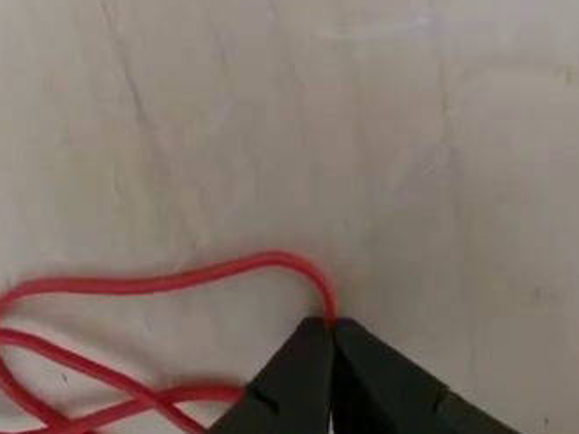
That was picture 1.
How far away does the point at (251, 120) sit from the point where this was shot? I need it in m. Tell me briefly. Around 0.082 m.
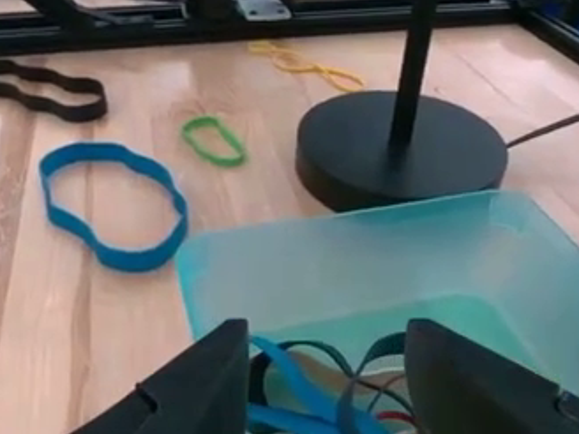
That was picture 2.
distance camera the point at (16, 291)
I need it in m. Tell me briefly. 0.323 m or so.
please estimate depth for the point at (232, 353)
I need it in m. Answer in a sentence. That's 0.087 m.
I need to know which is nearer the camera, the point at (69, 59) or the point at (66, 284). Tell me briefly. The point at (66, 284).
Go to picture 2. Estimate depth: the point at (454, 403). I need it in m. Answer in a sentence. It's 0.084 m away.
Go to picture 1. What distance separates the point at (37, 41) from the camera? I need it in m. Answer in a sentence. It's about 0.076 m away.
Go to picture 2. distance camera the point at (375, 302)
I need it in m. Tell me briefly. Maybe 0.329 m.
